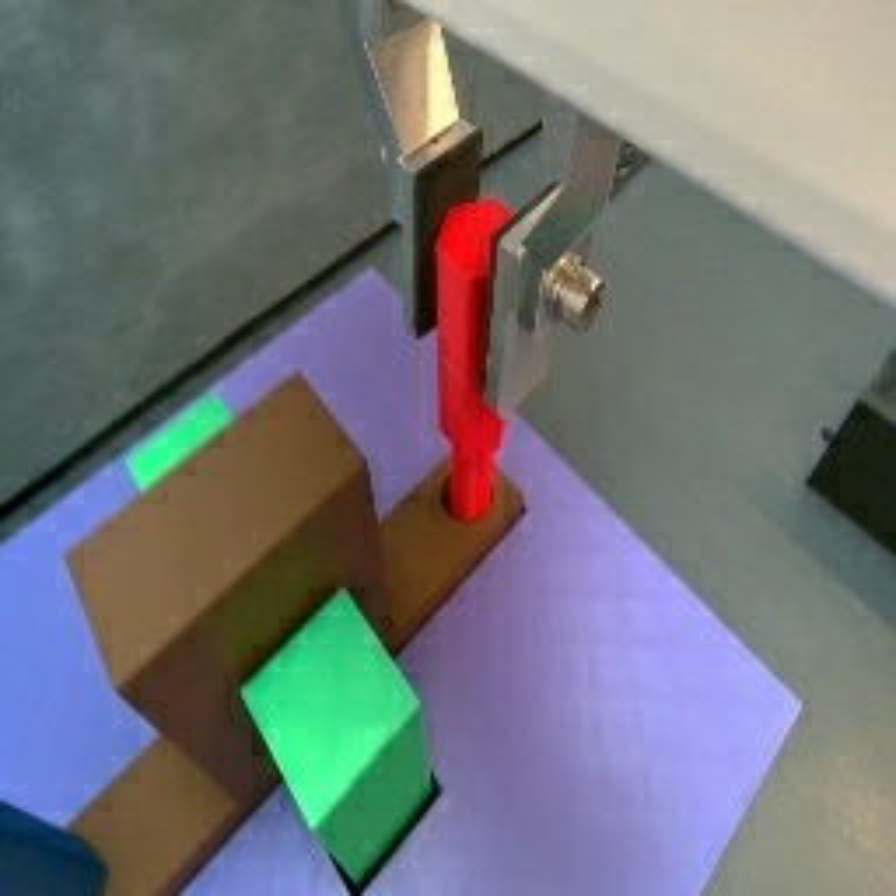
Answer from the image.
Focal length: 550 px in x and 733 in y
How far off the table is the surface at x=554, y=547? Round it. about 5 cm
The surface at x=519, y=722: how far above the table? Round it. about 5 cm
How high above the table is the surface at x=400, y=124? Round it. about 17 cm
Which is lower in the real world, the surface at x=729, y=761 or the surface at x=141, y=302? the surface at x=141, y=302
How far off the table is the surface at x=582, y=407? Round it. about 0 cm
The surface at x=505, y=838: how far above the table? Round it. about 5 cm
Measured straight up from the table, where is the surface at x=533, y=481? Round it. about 5 cm
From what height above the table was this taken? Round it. about 23 cm
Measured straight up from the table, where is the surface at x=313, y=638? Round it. about 11 cm
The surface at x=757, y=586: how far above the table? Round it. about 0 cm
